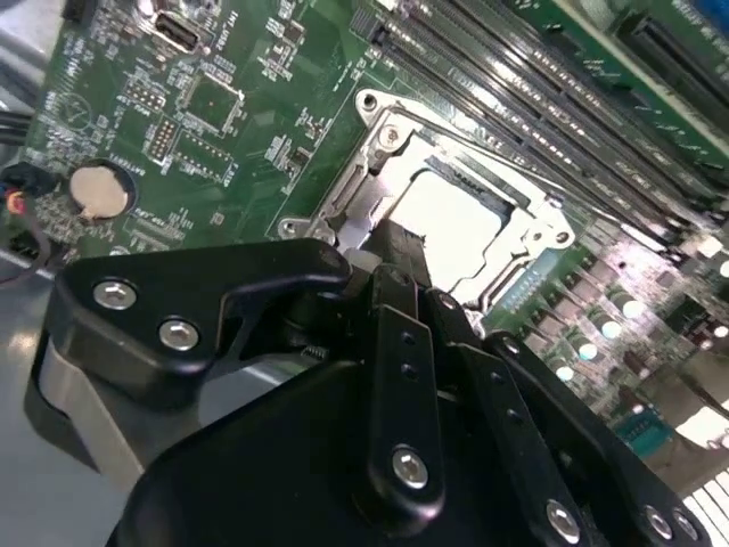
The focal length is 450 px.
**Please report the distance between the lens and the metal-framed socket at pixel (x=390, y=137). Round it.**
I'd say 0.16 m.

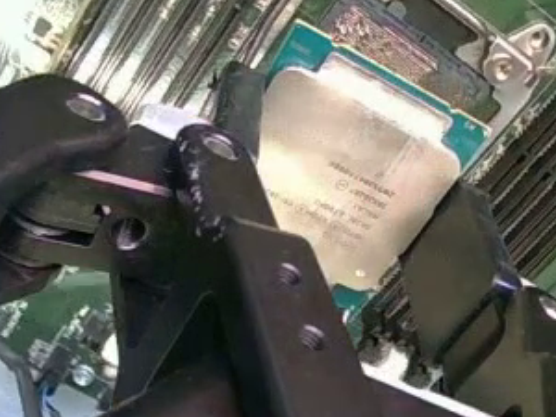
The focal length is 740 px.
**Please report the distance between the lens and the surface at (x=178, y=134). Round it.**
I'd say 0.11 m.

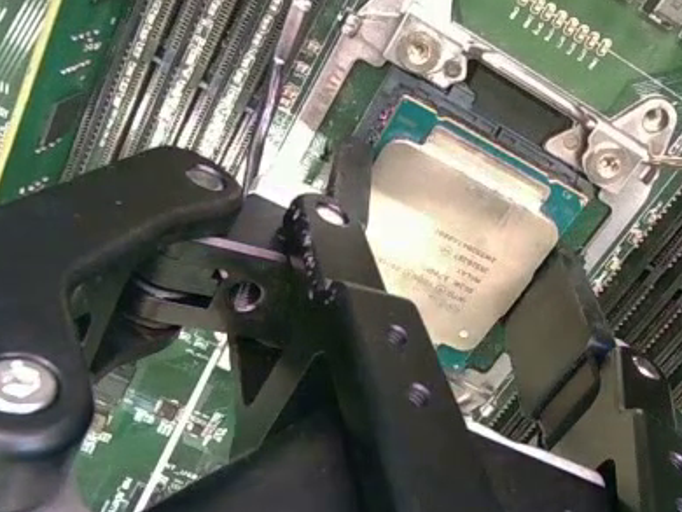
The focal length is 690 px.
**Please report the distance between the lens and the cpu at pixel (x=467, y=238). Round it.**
I'd say 0.14 m.

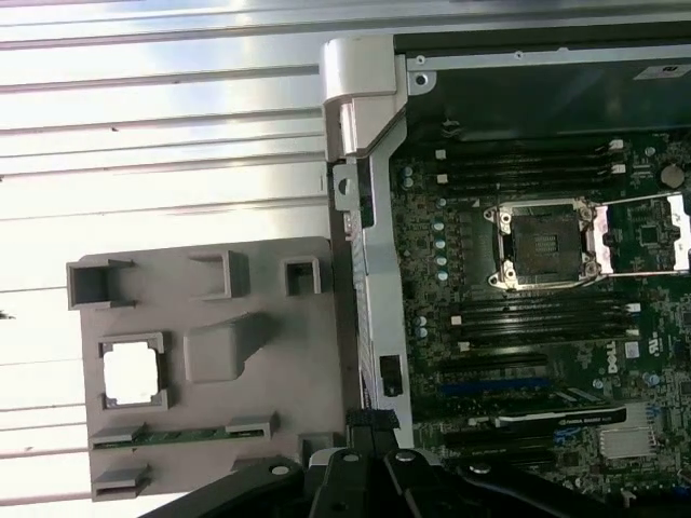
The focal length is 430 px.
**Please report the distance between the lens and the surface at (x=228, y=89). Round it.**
I'd say 0.38 m.

